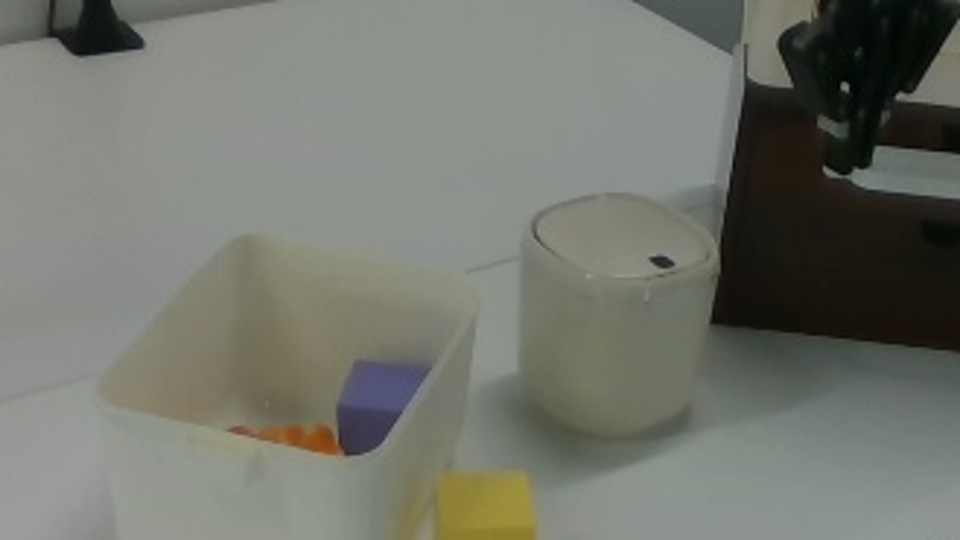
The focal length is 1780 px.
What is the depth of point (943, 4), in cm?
102.2
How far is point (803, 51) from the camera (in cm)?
96.2
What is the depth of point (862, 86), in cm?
99.5
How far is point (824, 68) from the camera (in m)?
0.969
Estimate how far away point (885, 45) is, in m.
0.986
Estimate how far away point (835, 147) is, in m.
1.027
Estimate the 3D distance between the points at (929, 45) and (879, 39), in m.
0.060
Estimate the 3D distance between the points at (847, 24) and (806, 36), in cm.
2.3
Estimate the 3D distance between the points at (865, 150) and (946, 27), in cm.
8.3
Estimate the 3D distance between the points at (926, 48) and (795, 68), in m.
0.093
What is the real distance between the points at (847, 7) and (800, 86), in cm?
5.6
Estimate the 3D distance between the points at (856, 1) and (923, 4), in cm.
4.8
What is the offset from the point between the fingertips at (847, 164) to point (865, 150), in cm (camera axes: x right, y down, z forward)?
0.9, -0.8, -0.7
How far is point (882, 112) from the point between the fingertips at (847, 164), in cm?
3.9
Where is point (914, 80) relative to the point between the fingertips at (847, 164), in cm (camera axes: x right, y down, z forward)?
3.6, -4.6, -2.1
